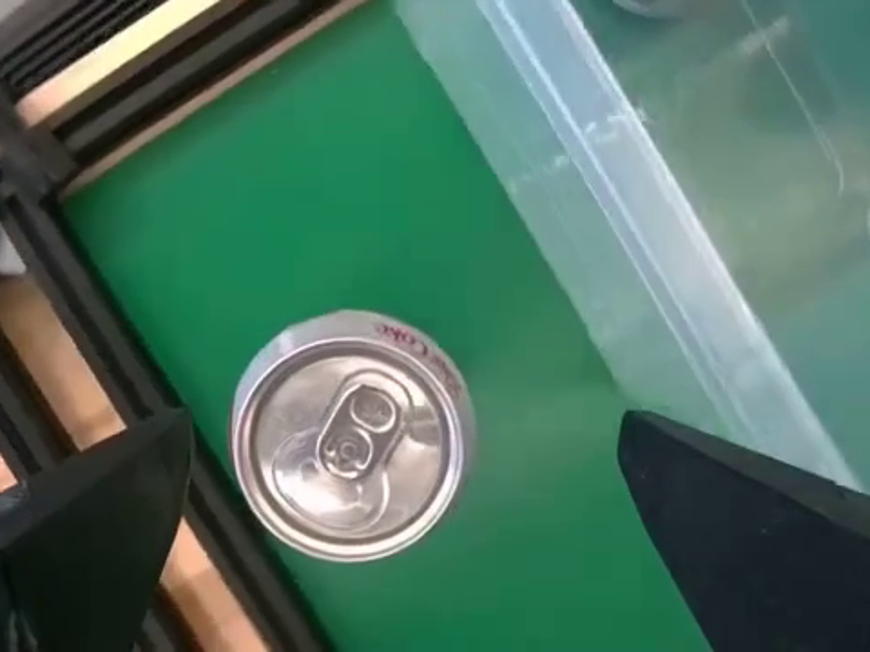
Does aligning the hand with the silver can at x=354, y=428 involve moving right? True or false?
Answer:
False.
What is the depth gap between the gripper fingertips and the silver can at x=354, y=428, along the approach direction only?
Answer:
The silver can at x=354, y=428 is 3.0cm ahead.
